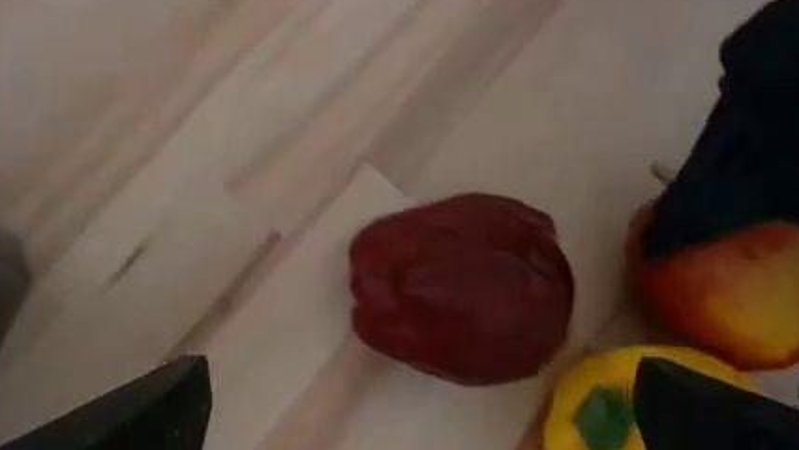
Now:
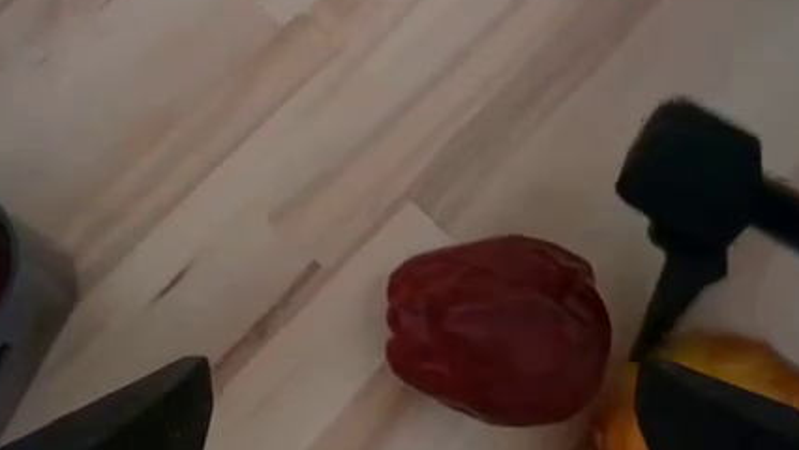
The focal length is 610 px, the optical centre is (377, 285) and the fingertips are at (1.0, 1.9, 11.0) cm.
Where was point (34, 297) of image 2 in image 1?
out of view
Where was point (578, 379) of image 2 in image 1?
[543, 334]
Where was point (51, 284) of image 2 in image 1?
out of view
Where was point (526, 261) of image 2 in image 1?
[487, 219]
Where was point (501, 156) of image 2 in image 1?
[457, 114]
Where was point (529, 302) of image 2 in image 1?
[492, 260]
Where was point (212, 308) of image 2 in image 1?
[174, 284]
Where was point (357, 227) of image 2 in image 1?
[315, 194]
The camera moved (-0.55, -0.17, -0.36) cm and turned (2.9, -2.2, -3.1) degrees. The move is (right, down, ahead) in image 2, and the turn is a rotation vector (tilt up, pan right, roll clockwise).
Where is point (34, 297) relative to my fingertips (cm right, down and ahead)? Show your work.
Same point in image 1: out of view, so can't triangulate
Depth by eye ≈ 20.7 cm
Right of the camera ≈ -11.8 cm
Down from the camera ≈ 0.4 cm
Offset = (right, down, depth) − fingertips = (-11.8, 0.4, 20.7) − (1.0, 1.9, 11.0) = (-12.8, -1.5, 9.7) cm
Between the fingers? no
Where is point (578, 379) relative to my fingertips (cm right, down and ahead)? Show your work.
Same point in image 1: (543, 334)
Lens distortion: small
With the camera's turn undone = (543, 334) rotated by (-2.9, 2.2, 3.1) degrees = (566, 376)
Shift in x = 566 − 578 = -12 px
Pixels from centre = 566 − 377 = 189 px
Depth = (focal length × move right − pixels from centre × move ahead) / shift = (610 × (-0.55) − 189 × (-0.36)) / (-12) = (-335.5 − (-68.04)) / (-12) = -267.46 / (-12) = 22.3 cm
Right of the camera = (x − centre x) × depth / focal length = (578 − 377) × 22.3 / 610 = 7.3 cm
Down from the camera = (y − centre y) × depth / focal length = (379 − 285) × 22.3 / 610 = 3.4 cm
Offset = (right, down, depth) − fingertips = (7.3, 3.4, 22.3) − (1.0, 1.9, 11.0) = (6.3, 1.5, 11.3) cm
Between the fingers? no
